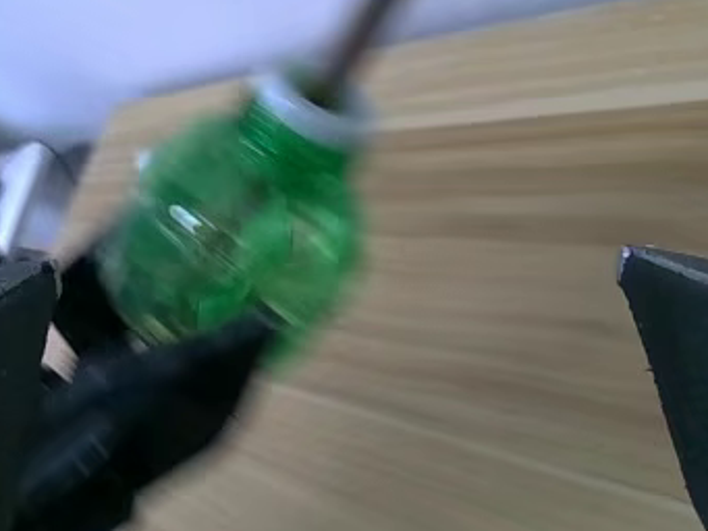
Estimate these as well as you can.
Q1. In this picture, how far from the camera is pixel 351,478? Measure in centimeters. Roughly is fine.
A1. ~33 centimeters

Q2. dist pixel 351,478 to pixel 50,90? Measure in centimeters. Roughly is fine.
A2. ~59 centimeters

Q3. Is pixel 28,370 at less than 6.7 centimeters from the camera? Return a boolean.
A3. False

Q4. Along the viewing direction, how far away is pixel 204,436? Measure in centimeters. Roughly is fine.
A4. ~18 centimeters

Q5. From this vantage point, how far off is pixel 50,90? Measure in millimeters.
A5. ~765 millimeters

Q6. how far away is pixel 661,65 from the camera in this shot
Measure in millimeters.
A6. ~308 millimeters

